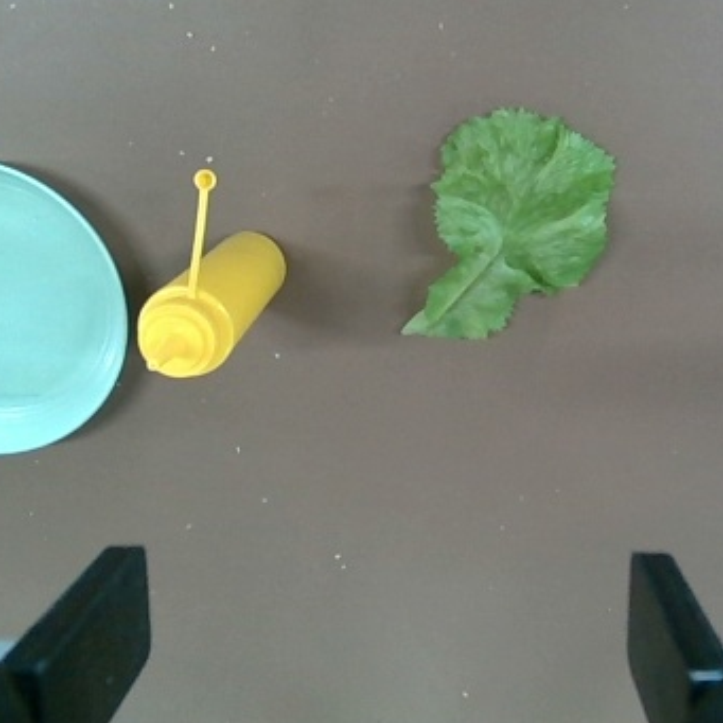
Prompt: Which image direction, left or right, takes a centred tool toward the green lettuce leaf?
Response: Right

Prompt: If the yellow squeeze bottle @ (194, 323) slid into the green lettuce leaf, which way would the green lettuce leaf get knocked from the camera's view, left or right?
Response: Right

Prompt: In a Cartesian frame with y pointing up over the image, would subtracting the y of the green lettuce leaf from the y of the yellow squeeze bottle @ (194, 323) give a positive or negative number?
Response: Negative

